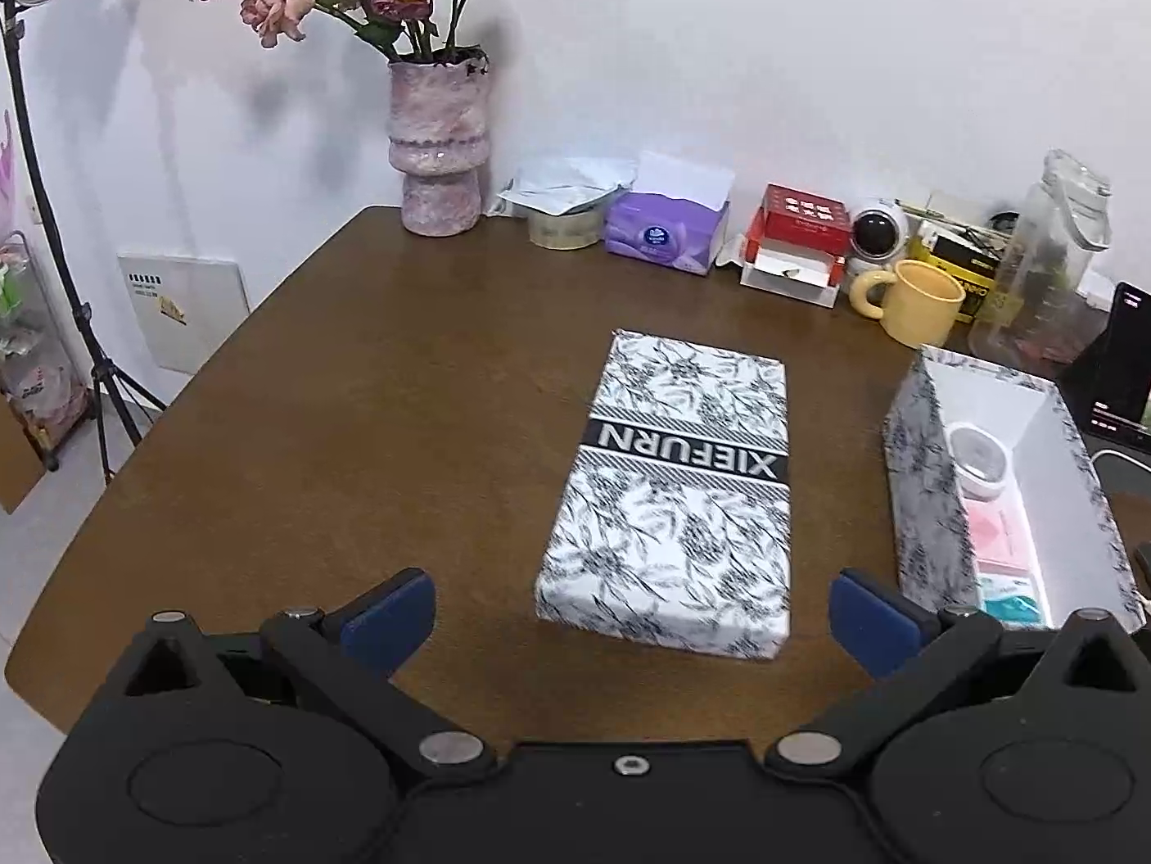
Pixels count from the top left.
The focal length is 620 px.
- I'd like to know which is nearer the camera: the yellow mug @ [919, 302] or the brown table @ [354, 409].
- the brown table
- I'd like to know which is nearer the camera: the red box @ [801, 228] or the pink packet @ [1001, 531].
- the pink packet
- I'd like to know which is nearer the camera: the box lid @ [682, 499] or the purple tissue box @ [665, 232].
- the box lid
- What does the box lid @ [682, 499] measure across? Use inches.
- about 6 inches
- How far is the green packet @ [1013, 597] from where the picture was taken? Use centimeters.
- about 38 centimeters
